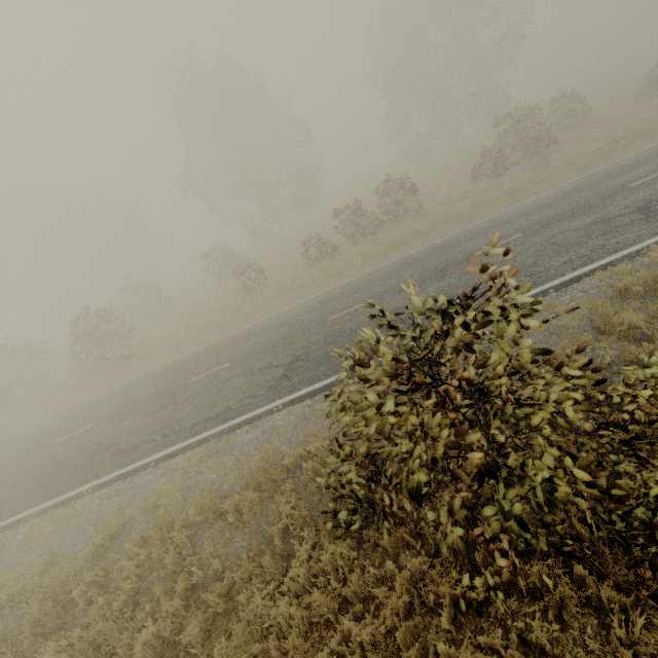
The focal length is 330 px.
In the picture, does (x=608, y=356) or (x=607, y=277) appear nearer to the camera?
(x=608, y=356)

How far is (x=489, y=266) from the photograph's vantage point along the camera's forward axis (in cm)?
376

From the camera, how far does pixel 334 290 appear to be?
15.0m

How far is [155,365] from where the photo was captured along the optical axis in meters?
16.5

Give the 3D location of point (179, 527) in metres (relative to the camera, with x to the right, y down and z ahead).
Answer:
(-2.98, 3.97, 6.56)

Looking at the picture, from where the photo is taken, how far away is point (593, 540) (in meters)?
3.65

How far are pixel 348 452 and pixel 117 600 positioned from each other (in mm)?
5347

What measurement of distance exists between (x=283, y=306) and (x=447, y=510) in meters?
14.0

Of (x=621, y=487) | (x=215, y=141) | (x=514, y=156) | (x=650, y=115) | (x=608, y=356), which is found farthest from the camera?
(x=215, y=141)

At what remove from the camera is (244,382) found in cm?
1063

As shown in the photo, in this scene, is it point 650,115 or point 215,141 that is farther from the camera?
point 215,141

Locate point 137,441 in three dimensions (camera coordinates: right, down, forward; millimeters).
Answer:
(-5942, 3489, 10195)

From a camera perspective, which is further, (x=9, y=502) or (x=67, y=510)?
(x=9, y=502)

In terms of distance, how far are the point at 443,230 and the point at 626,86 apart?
107ft

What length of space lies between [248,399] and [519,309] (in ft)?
26.7

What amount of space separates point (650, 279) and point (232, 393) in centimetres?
1081

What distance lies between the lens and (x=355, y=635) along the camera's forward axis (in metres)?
4.10

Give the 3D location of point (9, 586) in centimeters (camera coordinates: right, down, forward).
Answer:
(-704, 568, 725)

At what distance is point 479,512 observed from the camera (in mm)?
4566

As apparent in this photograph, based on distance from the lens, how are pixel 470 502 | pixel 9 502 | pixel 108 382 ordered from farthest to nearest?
1. pixel 108 382
2. pixel 9 502
3. pixel 470 502

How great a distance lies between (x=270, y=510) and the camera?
6289 mm

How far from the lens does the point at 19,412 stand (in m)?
18.8
